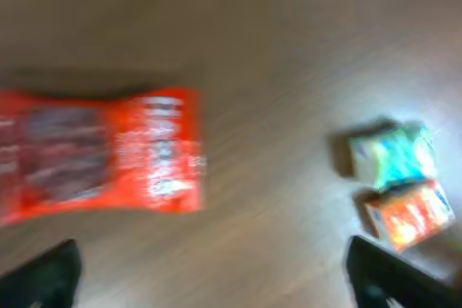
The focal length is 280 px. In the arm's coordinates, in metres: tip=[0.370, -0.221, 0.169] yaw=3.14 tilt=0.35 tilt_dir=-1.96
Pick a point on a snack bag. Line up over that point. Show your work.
Snack bag: pixel (80, 154)
Going straight down, the gripper lands at: (190, 168)
Gap right in the image ≈ -0.095 m
Gap up in the image ≈ 0.014 m
Image right, in the arm's axes = (cos(yaw), sin(yaw)) = (cos(3.14), sin(3.14)) = (-1.000, 0.002)
Image up, in the arm's axes = (-sin(yaw), cos(yaw)) = (-0.002, -1.000)
Move = gap right · image right + gap up · image up = -0.095 · (-1.000, 0.002) + 0.014 · (-0.002, -1.000) = (0.095, -0.014) m
New position = tip + move = (0.370, -0.221) + (0.095, -0.014) = (0.465, -0.235) m
Length of the move = √(0.095² + (-0.014)²) = 0.096 m
Lined up before the move (within 0.02 m)? 0.096 ≥ 0.02, so no
